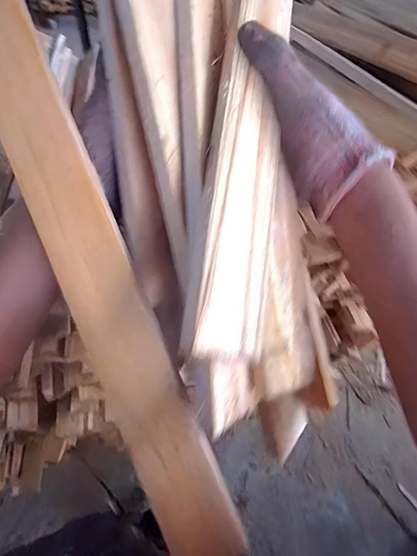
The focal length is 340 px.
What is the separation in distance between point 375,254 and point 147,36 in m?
0.23

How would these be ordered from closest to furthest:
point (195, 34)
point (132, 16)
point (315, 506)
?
point (132, 16) → point (195, 34) → point (315, 506)

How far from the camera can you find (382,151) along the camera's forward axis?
0.753 ft

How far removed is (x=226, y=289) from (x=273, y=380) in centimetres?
8.3

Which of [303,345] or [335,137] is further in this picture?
[303,345]

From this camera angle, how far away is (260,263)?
0.23 m

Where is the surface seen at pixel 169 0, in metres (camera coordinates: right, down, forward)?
(-0.029, -0.211, 0.233)

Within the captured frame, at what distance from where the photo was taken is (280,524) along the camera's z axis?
132.1 centimetres

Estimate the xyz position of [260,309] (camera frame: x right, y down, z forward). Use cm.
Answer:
(3.4, 1.9, 23.1)

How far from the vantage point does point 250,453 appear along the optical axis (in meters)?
1.44

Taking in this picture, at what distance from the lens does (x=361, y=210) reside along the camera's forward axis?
0.24m

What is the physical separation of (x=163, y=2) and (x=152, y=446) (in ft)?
1.06

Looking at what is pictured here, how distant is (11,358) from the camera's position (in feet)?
0.96

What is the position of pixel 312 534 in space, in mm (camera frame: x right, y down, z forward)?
(352, 857, 1304)

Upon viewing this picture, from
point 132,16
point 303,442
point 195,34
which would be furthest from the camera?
point 303,442

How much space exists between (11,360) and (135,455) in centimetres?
13.1

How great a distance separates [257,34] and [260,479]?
1486mm

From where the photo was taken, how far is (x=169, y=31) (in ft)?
0.76

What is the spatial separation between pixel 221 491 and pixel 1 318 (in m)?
0.21

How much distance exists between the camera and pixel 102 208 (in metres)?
0.23

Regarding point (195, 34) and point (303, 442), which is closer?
point (195, 34)

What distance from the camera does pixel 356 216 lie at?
0.822 feet

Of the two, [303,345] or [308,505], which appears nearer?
[303,345]
